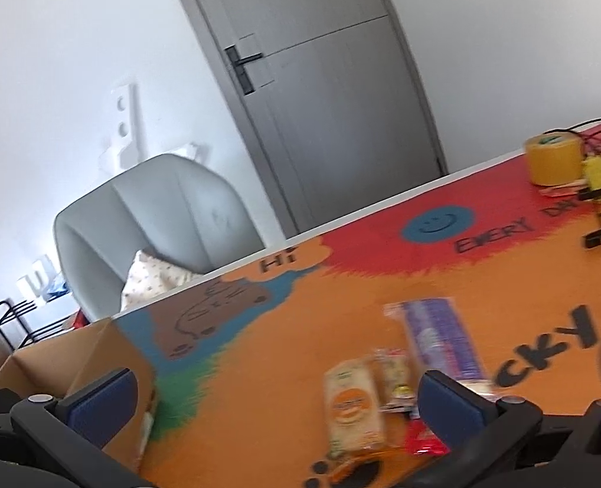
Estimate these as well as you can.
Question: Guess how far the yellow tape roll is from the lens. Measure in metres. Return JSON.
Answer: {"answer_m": 0.483}

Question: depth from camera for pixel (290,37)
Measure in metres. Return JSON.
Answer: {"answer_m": 1.831}

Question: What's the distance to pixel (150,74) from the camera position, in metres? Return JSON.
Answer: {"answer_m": 1.814}

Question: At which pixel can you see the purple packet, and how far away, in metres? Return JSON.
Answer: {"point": [439, 334], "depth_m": 0.310}

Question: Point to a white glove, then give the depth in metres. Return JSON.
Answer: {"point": null, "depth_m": null}

